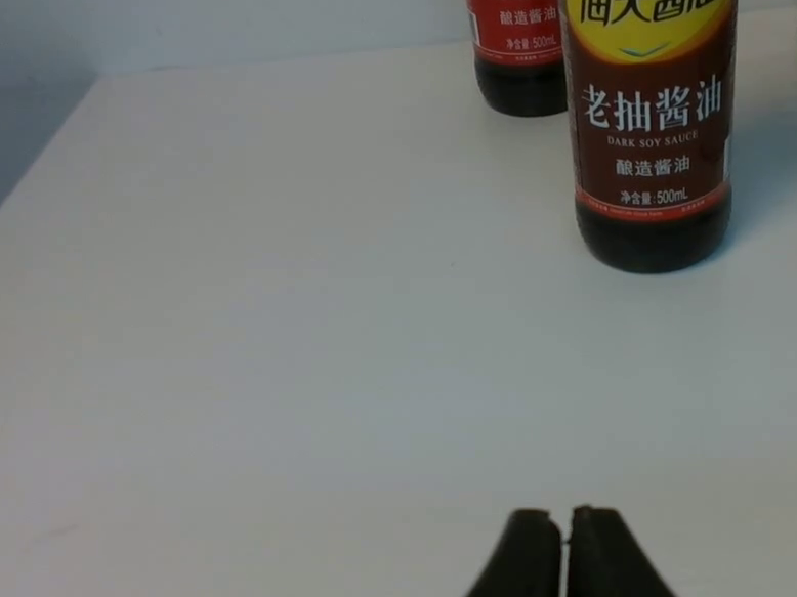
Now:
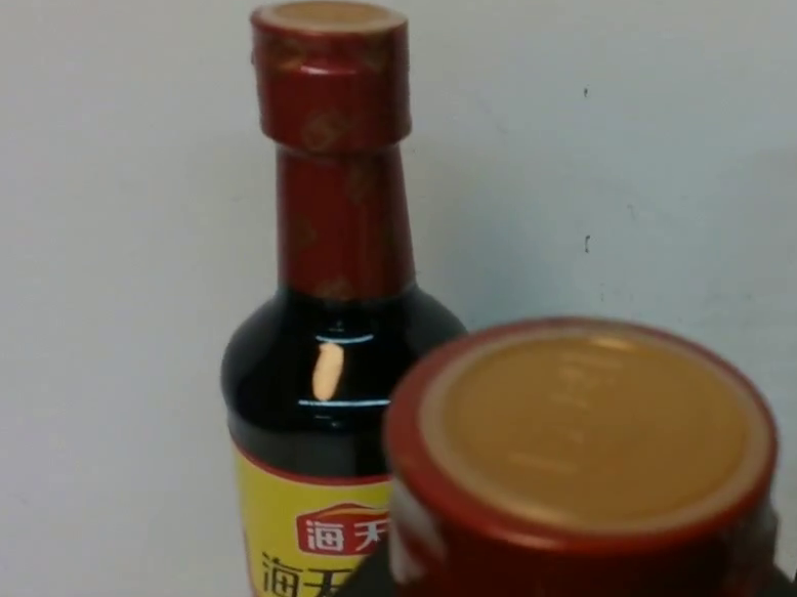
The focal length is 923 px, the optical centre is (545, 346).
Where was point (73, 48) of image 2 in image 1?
out of view
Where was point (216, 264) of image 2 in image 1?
out of view
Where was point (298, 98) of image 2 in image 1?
out of view
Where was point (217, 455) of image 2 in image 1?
out of view
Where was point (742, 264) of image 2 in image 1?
out of view
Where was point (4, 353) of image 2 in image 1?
out of view
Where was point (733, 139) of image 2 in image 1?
out of view
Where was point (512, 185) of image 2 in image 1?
out of view
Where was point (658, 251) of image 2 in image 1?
out of view
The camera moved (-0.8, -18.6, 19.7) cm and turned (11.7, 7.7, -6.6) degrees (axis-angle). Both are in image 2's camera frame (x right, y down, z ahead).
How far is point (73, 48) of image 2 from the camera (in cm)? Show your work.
In image 1: out of view, so can't triangulate
Depth by eye ≈ 26.5 cm
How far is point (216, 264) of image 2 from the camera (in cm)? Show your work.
In image 1: out of view, so can't triangulate
Depth by eye ≈ 30.1 cm
